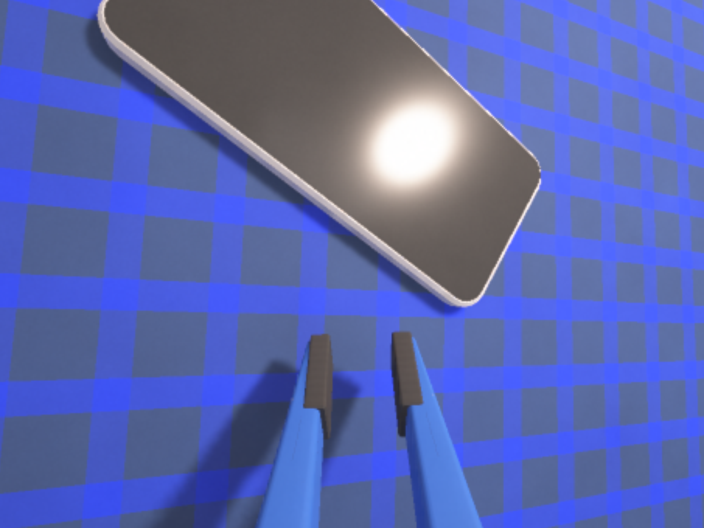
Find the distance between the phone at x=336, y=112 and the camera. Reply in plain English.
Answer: Along the camera's viewing axis, the phone at x=336, y=112 is 137 mm out.
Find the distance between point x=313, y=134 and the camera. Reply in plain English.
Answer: Along the camera's viewing axis, point x=313, y=134 is 134 mm out.
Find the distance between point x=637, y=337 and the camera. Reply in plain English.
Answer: Along the camera's viewing axis, point x=637, y=337 is 191 mm out.
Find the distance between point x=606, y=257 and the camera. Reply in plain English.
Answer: Along the camera's viewing axis, point x=606, y=257 is 188 mm out.
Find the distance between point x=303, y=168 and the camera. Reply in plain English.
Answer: Along the camera's viewing axis, point x=303, y=168 is 132 mm out.
